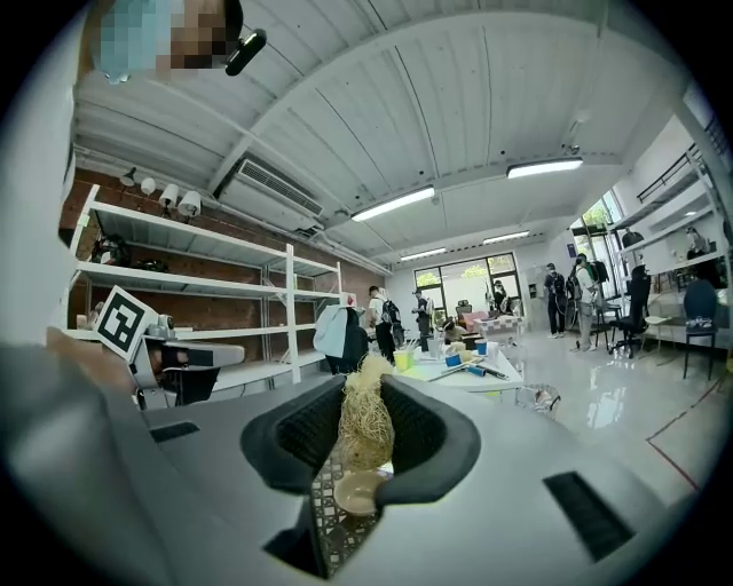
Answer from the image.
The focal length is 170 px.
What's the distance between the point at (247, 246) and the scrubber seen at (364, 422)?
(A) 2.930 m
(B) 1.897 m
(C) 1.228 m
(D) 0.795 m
(B) 1.897 m
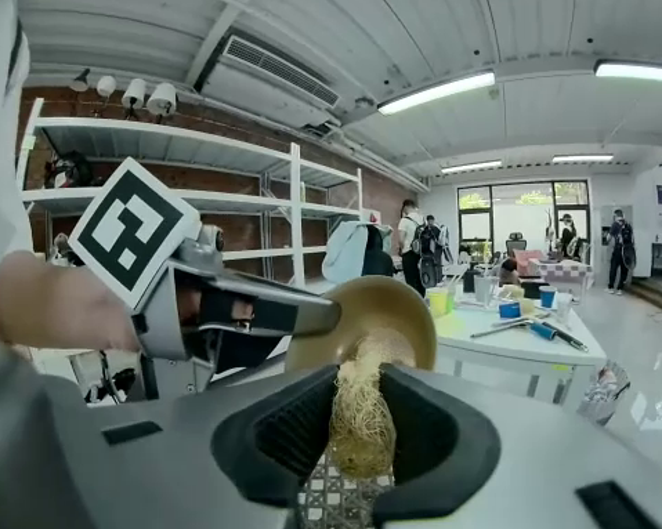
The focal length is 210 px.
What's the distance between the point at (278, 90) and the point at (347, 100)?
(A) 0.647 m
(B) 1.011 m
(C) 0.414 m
(B) 1.011 m
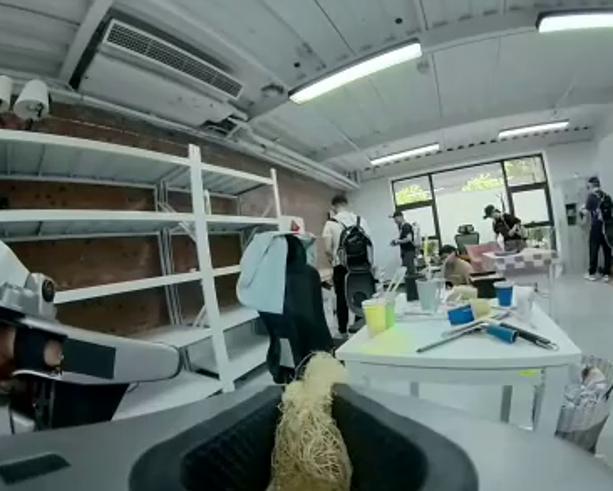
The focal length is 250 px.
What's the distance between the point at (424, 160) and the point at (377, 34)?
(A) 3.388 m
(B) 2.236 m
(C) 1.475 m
(A) 3.388 m
